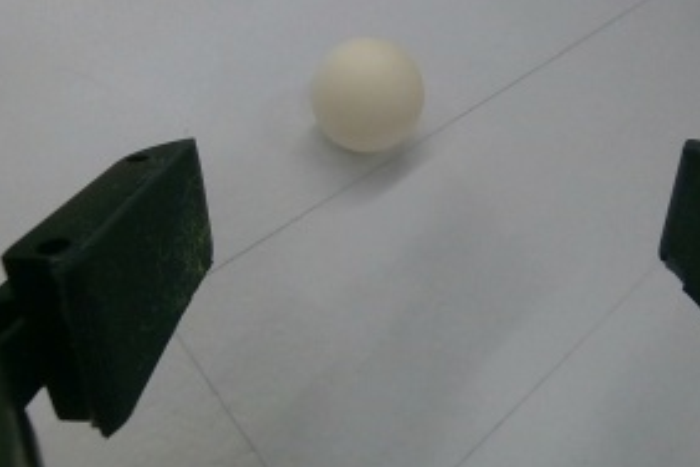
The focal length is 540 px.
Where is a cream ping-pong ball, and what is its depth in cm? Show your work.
Pixel: (368, 85)
Edge pixels: (311, 94), (423, 94)
Size in pixels = 423 - 311 = 112 px
Actual size ≈ 3.8 cm
Depth = focal length × actual size / size in pixels = 540 × 3.8 / 112 = 18.3 cm
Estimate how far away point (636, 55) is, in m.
0.251
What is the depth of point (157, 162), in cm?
8.4
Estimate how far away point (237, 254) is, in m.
0.174
